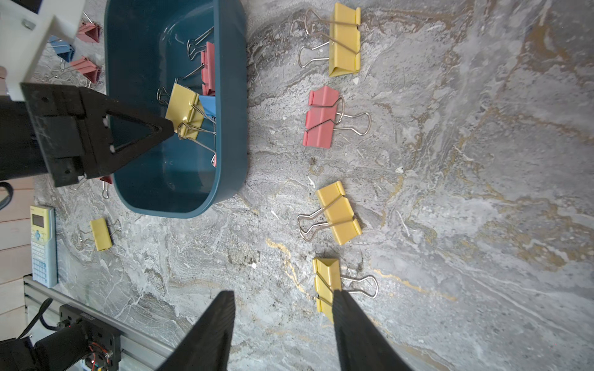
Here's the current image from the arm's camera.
> Does the TCP fall short of the pink clip near 207,56 after 33 centimeters along its heading? True or false?
false
> How far to the side of the end effector does the yellow binder clip near 343,58 lie? [centimetres]
right by 5.0 centimeters
> Along the gripper's pointing direction, would the yellow binder clip near 343,58 lie beyond a 10 centimeters advance? True or false?
true
> Which way, and how far, should the hand shift sideways to be centered on the pink clip near 207,56? [centimetres]
left by 9.1 centimeters
